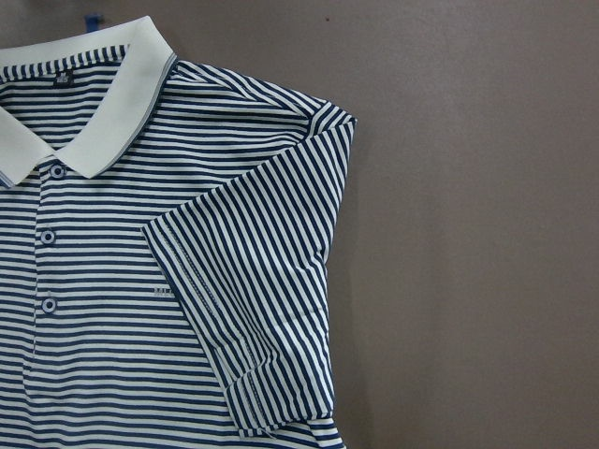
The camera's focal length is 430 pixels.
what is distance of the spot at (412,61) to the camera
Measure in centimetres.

31.1

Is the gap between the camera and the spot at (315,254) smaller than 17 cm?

no

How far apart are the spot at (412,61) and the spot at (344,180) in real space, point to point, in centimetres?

9.9

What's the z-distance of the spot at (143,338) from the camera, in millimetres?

306

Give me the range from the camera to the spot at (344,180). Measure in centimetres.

30.5

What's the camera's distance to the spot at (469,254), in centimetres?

29.1

